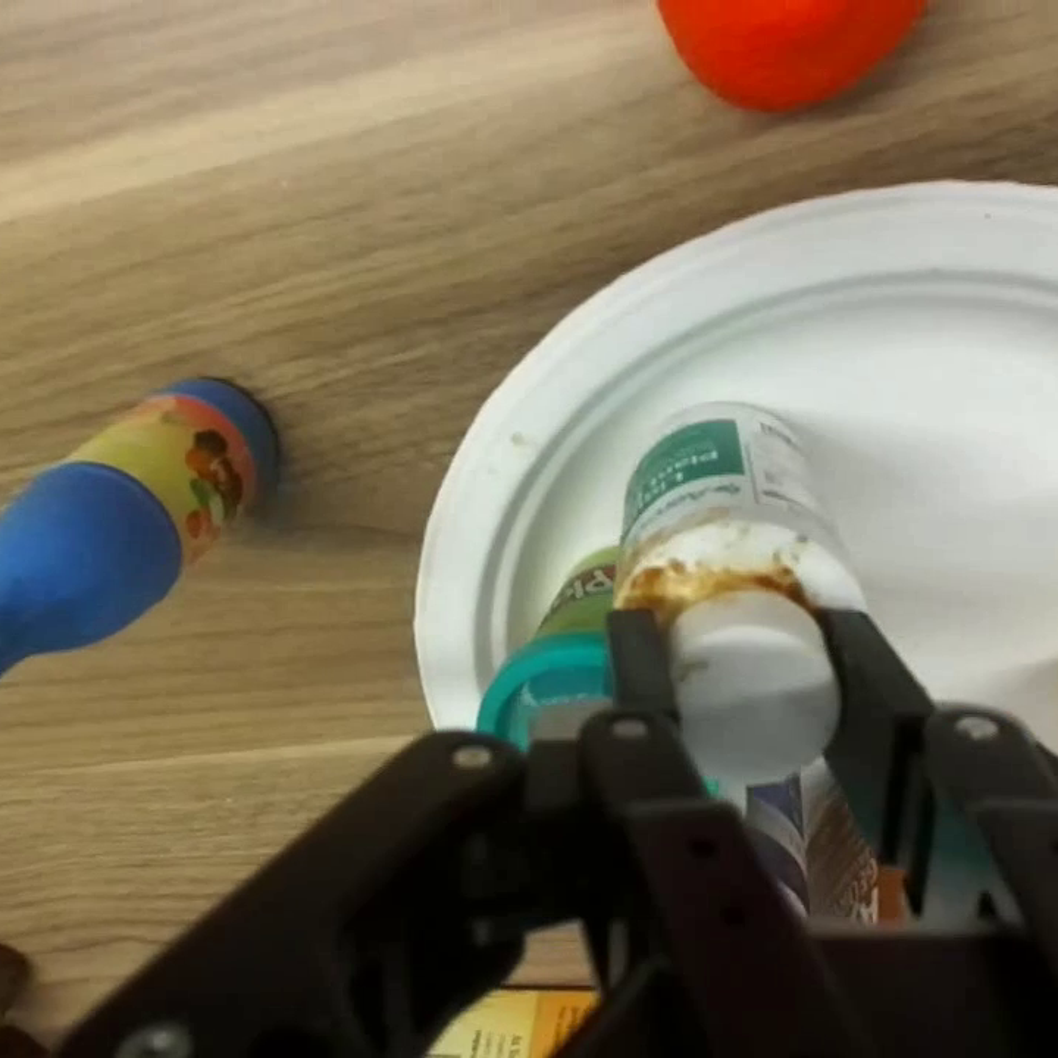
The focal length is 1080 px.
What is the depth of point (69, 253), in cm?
24.7
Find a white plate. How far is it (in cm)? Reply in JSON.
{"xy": [1013, 425], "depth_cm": 22.6}
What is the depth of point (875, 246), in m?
0.193
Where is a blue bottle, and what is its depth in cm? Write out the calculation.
Location: (78, 548)
Opposite edges: (16, 495), (118, 630)
Size in the image = sqrt((118 - 16)^2 + (630 - 495)^2) = 169 px
Physical size ≈ 3.2 cm
Distance = focal length * physical size / size in the image = 1080 * 3.2 / 169 = 20.4 cm
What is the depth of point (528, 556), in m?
0.251
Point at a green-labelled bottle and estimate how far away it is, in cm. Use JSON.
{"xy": [694, 469], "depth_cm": 19.7}
